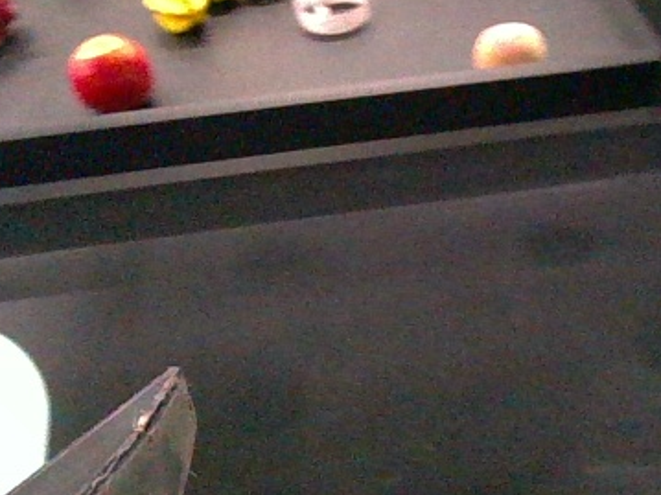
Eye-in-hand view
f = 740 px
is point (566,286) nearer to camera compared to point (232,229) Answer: Yes.
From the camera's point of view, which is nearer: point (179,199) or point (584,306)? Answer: Point (584,306).
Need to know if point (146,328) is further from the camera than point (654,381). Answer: Yes.
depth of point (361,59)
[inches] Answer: 36.5 in.
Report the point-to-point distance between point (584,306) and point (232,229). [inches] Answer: 13.5 in.
